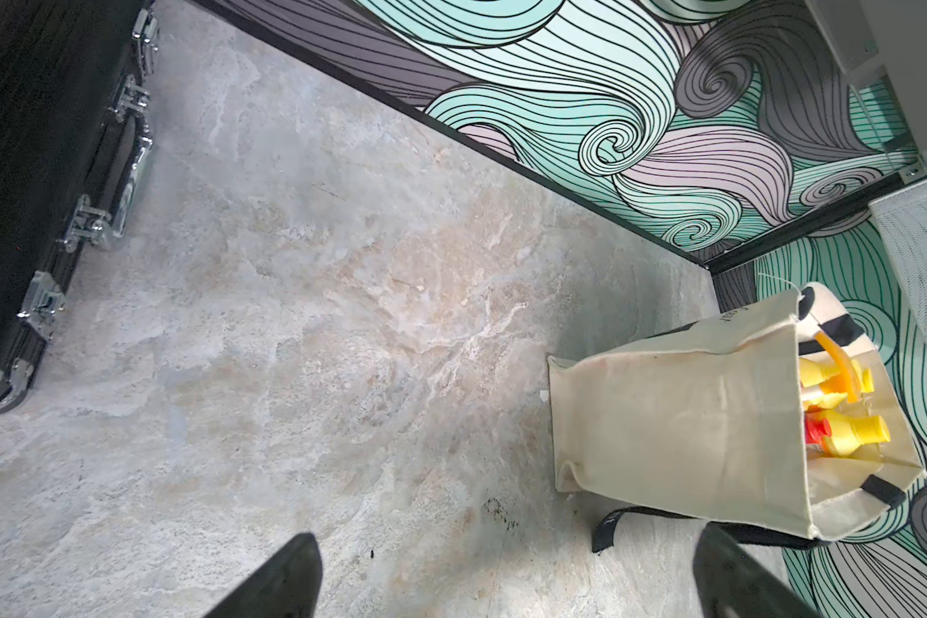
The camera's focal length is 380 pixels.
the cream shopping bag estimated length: 16.5 in
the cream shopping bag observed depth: 13.0 in
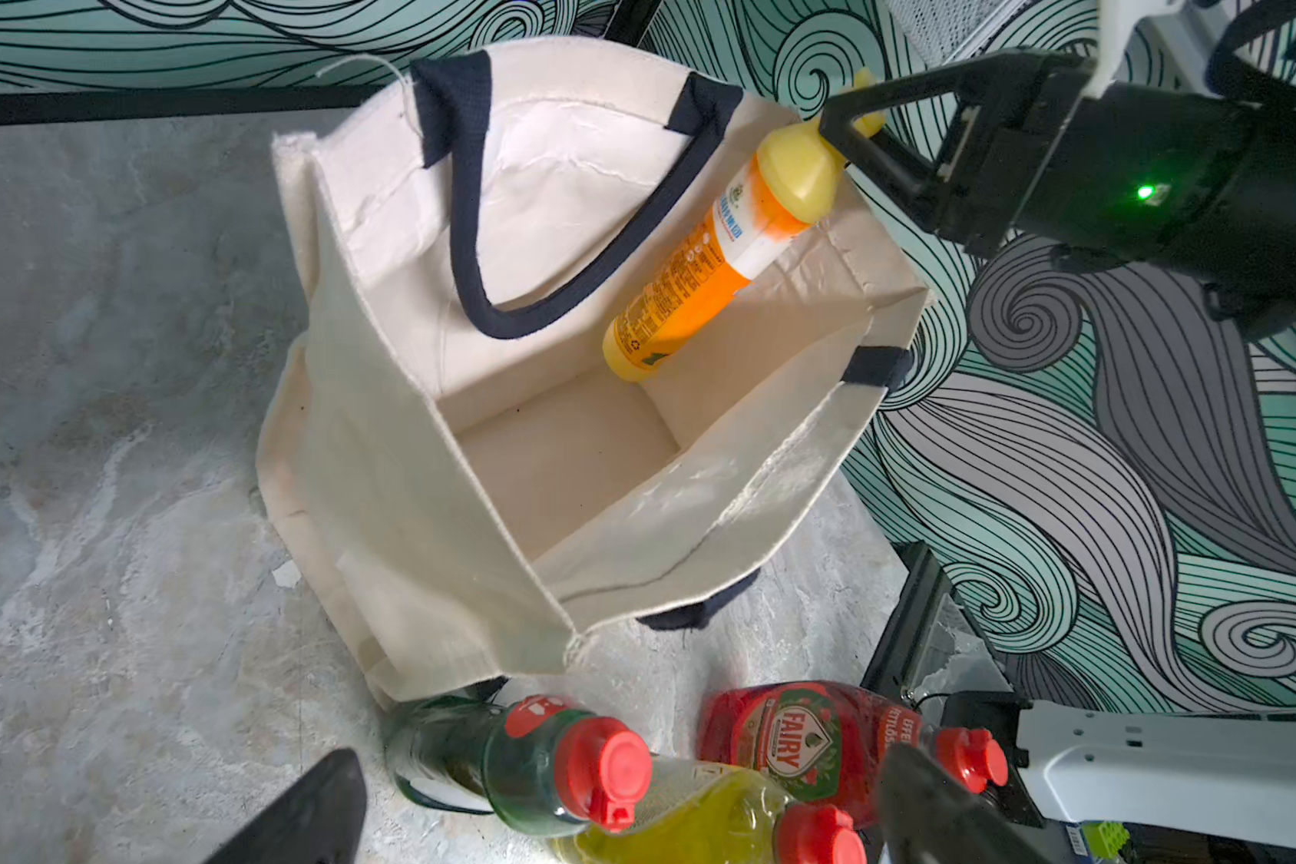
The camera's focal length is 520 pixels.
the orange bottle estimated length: 8.2 in
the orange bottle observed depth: 13.8 in
